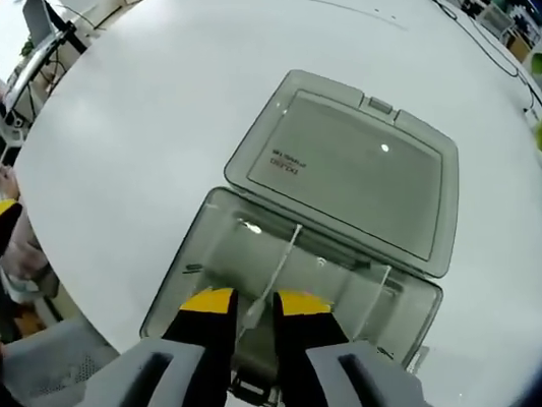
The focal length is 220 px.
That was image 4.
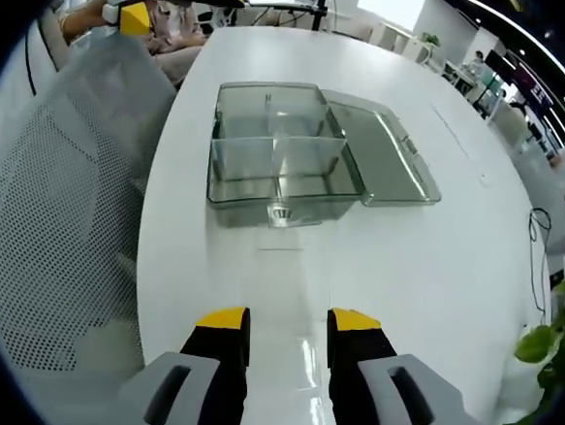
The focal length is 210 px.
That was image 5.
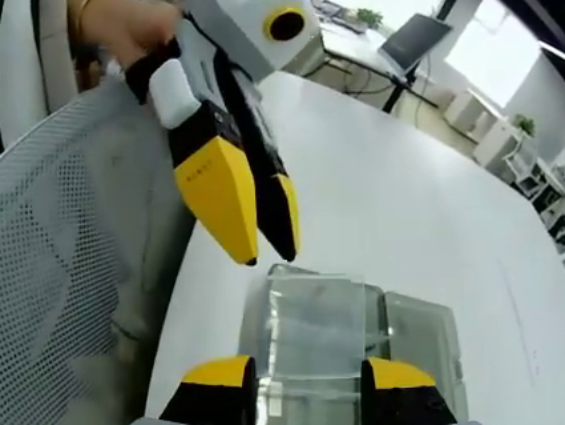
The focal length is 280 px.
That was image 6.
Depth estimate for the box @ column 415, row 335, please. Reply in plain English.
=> The box @ column 415, row 335 sits about 25.2 cm away.
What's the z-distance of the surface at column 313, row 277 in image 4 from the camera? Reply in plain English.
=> Estimated at 14.6 cm.
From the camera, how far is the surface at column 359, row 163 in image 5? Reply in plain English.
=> About 17.9 cm from the camera.
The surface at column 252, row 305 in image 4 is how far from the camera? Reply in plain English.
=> Somewhere near 14.4 cm.
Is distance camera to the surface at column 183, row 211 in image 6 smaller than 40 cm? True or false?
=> true
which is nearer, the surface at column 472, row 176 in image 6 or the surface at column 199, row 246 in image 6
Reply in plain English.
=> The surface at column 199, row 246 in image 6, I think.
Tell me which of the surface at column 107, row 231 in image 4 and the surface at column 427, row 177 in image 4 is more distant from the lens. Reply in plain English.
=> That would be the surface at column 107, row 231 in image 4.
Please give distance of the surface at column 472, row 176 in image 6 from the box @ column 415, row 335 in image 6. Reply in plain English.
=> Approximately 68.2 cm.
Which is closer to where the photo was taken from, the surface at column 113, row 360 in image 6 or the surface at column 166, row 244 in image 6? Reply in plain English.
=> The surface at column 113, row 360 in image 6 is nearer the lens.
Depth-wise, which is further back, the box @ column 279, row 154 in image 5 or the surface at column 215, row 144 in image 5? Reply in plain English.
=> The box @ column 279, row 154 in image 5 is more distant.
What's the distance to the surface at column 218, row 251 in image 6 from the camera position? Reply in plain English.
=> Approximately 28.6 cm.
